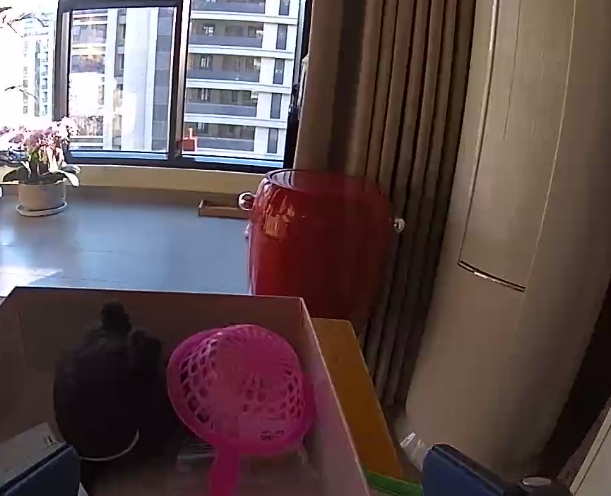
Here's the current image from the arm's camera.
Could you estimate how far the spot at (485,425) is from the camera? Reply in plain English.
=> Estimated at 0.928 metres.
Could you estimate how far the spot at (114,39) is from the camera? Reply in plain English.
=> Estimated at 2.610 metres.
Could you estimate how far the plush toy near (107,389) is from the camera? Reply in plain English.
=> Estimated at 0.256 metres.
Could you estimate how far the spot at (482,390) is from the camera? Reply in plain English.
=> Estimated at 0.917 metres.
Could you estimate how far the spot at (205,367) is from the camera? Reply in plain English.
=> Estimated at 0.272 metres.
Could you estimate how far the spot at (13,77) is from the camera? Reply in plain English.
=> Estimated at 2.562 metres.
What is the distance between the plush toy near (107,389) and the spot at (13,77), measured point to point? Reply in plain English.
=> Looks like 2.967 metres.
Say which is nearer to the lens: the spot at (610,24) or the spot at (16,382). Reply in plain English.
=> It looks like the spot at (16,382) is nearer.
